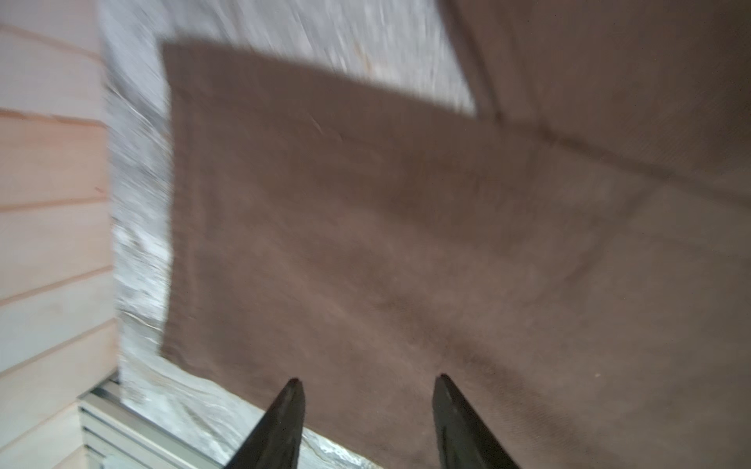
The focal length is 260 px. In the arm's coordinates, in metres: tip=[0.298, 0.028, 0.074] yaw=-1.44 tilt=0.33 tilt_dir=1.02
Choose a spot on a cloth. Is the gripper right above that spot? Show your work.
Cloth: pixel (400, 241)
Going straight down, the gripper lands at: (393, 302)
Error right in the image ≈ 0.003 m
Error up in the image ≈ 0.036 m
Image right, in the arm's axes = (cos(yaw), sin(yaw)) = (cos(-1.44), sin(-1.44)) = (0.130, -0.991)
Image up, in the arm's axes = (-sin(yaw), cos(yaw)) = (0.991, 0.130)
Move = error right · image right + error up · image up = 0.003 · (0.130, -0.991) + 0.036 · (0.991, 0.130) = (0.036, 0.002) m
New position = tip + move = (0.298, 0.028) + (0.036, 0.002) = (0.334, 0.030) m
Distance to move = √(0.036² + 0.002²) = 0.036 m
Lined up (within 0.02 m)? 0.036 ≥ 0.02, so no
